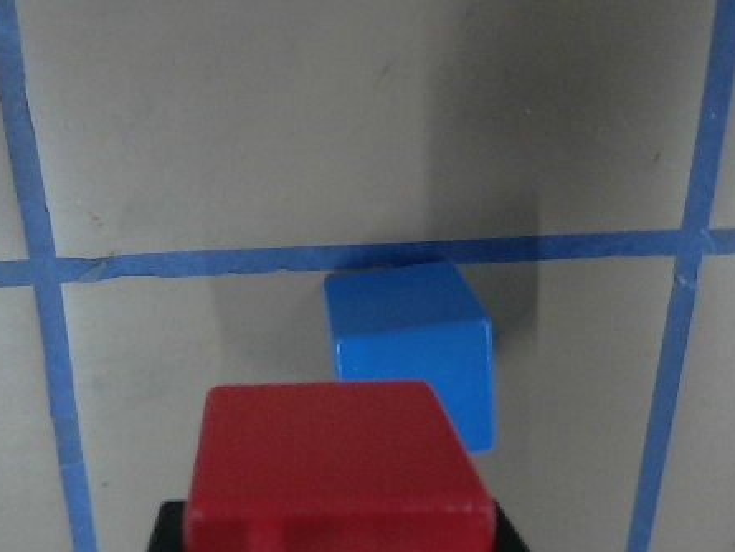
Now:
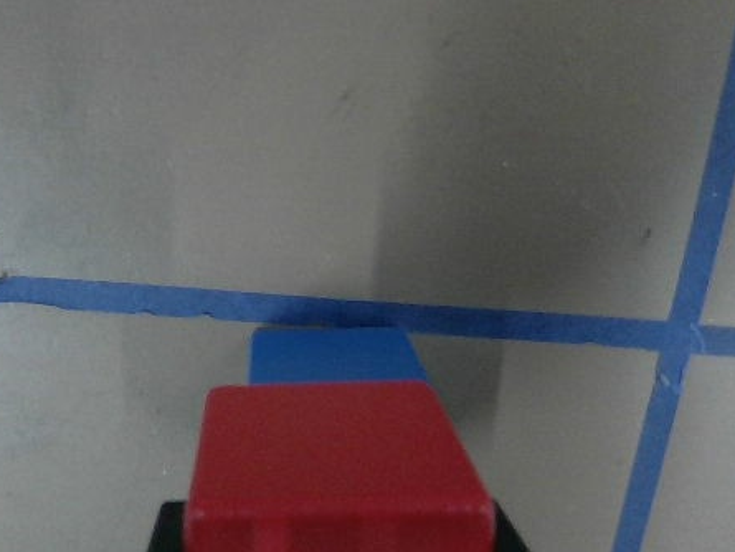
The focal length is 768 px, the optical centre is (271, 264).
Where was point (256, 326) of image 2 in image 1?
[326, 273]
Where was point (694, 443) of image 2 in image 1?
[713, 332]
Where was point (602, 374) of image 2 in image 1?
[627, 281]
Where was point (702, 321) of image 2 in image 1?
[711, 226]
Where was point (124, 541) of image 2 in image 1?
hidden
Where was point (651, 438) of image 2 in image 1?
[675, 331]
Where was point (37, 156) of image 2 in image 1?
[128, 152]
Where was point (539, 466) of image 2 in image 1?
[579, 366]
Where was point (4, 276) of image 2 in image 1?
[111, 256]
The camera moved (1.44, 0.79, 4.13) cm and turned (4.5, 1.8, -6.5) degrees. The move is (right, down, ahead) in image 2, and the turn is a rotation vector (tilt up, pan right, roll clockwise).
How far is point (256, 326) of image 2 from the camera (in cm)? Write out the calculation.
Match in image 1: (326, 273)
Lens distortion: small
Corrected for the turn = (326, 273) rotated by (-4.5, -1.8, 6.5) degrees = (297, 338)
Disparity in x = 297 - 256 = 41 px
Pixels from centre = 297 - 271 = 26 px
Depth = (focal length · move right - pixels from centre · move ahead) / disparity = (768 · 1.44 - 26 · 4.13) / 41 = (1105.92 - 107.38) / 41 = 998.54 / 41 = 24.4 cm
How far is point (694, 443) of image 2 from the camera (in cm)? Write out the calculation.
Match in image 1: (713, 332)
Lens distortion: small
Corrected for the turn = (713, 332) rotated by (-4.5, -1.8, 6.5) degrees = (673, 440)
Disparity in x = 673 - 694 = -21 px
Pixels from centre = 673 - 271 = 402 px
Depth = (focal length · move right - pixels from centre · move ahead) / disparity = (768 · 1.44 - 402 · 4.13) / (-21) = (1105.92 - 1660.26) / (-21) = -554.34 / (-21) = 26.4 cm
